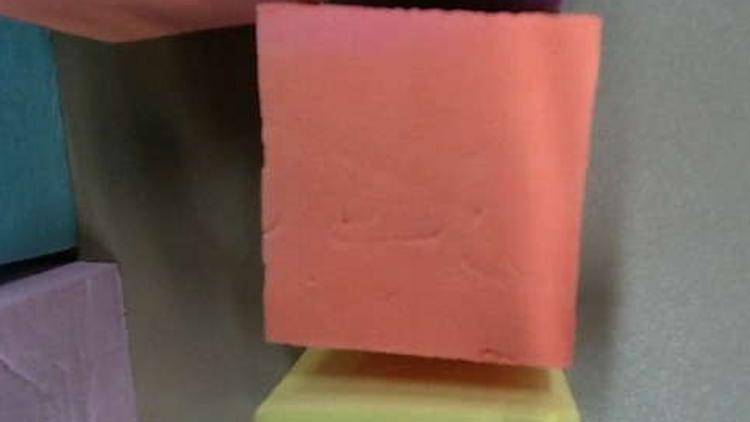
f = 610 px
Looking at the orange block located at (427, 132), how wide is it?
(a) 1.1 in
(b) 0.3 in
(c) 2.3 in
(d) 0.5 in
c

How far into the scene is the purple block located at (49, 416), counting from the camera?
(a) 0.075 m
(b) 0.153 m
b

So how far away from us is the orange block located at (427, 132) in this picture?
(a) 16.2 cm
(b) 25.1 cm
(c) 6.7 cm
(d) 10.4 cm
d

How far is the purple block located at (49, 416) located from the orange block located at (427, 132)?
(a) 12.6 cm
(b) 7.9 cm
a

